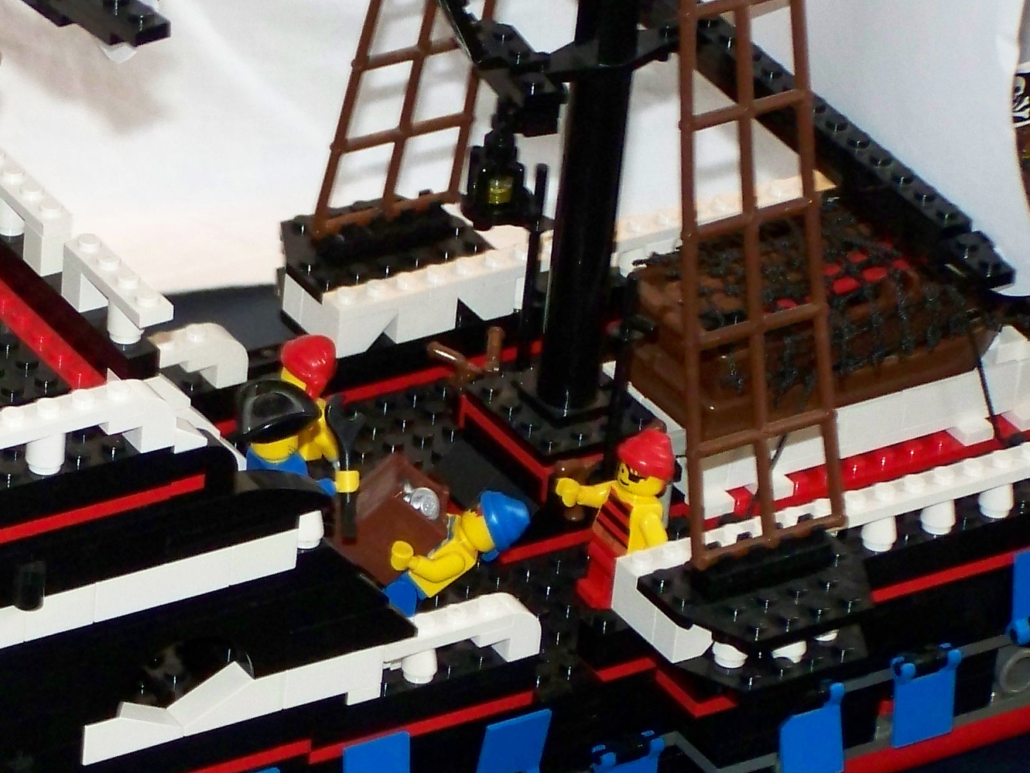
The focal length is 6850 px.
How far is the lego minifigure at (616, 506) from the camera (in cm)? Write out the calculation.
Endpoints: (663, 426), (593, 608)
True size: about 4.2 cm
Size in pixels = sqrt((663 - 593)^2 + (608 - 426)^2) = 195 px
Distance from the camera = focal length * true size / size in pixels = 6850 * 4.2 / 195 = 147.5 cm
